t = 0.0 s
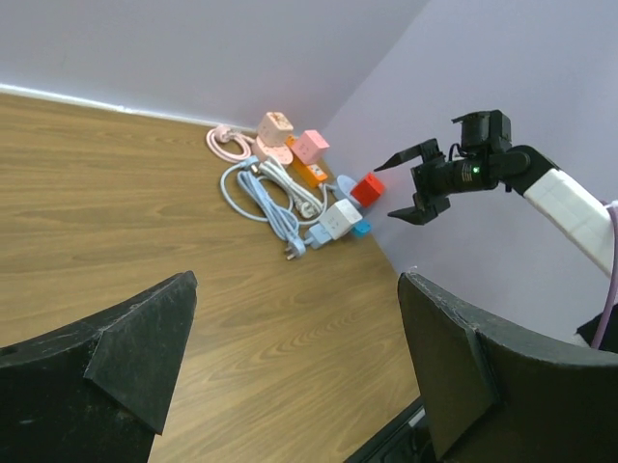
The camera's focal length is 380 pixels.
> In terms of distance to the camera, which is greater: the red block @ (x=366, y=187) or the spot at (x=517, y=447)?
The red block @ (x=366, y=187) sits farther back.
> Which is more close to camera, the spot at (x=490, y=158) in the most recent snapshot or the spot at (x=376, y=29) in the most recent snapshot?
The spot at (x=490, y=158) in the most recent snapshot is closest.
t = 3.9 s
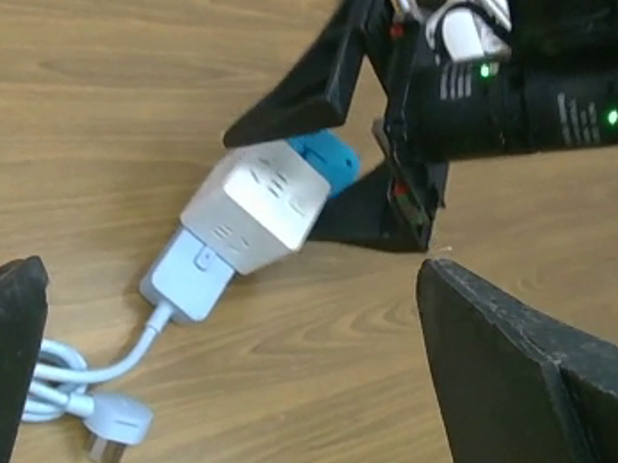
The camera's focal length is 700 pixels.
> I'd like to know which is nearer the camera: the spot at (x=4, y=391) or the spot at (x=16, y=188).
It's the spot at (x=4, y=391).
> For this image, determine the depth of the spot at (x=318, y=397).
That's 0.497 meters.
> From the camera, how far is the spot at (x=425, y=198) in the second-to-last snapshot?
Roughly 0.665 meters.
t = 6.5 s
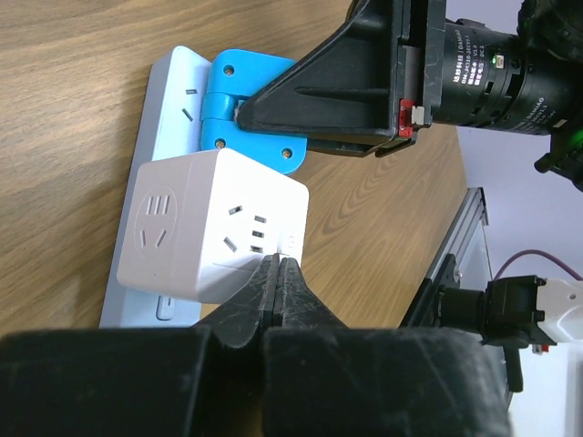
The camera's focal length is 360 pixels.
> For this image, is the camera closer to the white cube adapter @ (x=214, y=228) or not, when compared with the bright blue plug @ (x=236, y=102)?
Yes.
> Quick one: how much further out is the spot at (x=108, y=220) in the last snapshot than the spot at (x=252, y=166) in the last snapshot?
Looks like 0.040 meters.
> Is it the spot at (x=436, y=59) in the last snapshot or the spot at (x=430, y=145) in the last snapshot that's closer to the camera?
Looks like the spot at (x=436, y=59) in the last snapshot.
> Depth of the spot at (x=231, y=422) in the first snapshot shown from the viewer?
Roughly 0.485 meters.
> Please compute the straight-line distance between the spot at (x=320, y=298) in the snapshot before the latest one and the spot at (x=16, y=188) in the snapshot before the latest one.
Close to 0.230 meters.
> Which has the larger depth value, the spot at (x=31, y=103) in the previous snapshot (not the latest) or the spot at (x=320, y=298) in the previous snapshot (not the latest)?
The spot at (x=320, y=298) in the previous snapshot (not the latest) is further away.
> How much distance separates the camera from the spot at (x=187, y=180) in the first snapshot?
I'd estimate 0.696 meters.
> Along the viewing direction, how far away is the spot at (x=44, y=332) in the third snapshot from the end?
Close to 0.417 meters.
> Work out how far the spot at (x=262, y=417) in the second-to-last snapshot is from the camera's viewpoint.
Maybe 0.466 meters.
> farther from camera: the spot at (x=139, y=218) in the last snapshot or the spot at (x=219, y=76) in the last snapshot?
The spot at (x=219, y=76) in the last snapshot is further.
